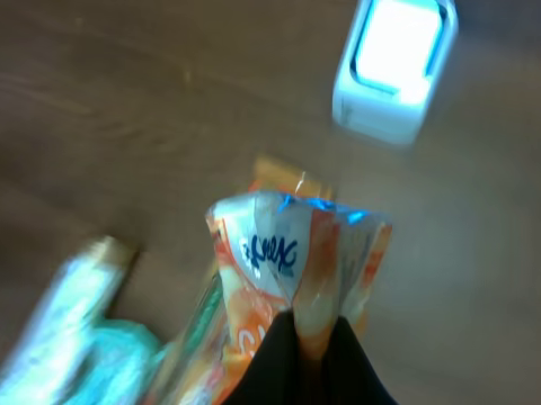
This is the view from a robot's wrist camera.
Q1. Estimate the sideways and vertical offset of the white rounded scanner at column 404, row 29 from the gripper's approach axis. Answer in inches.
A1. right: 3.0 inches and up: 3.0 inches

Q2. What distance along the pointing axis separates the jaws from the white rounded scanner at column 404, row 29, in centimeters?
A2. about 28.9 centimeters

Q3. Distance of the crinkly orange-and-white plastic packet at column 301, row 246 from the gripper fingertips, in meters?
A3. about 0.025 meters

